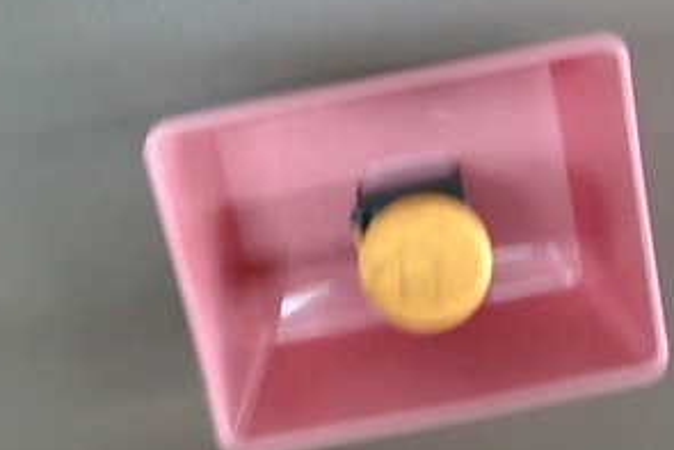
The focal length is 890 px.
The yellow button less wide than 2 cm? Reply YES or NO.
NO.
